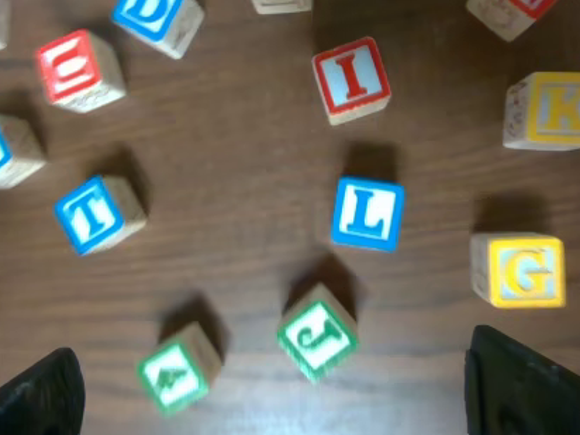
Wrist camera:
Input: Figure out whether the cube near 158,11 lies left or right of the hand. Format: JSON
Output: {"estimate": "left"}
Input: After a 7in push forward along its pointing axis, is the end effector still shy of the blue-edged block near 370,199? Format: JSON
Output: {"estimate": false}
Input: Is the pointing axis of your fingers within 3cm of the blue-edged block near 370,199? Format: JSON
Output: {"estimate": false}
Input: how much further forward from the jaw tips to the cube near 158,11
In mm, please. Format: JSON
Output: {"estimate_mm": 173}
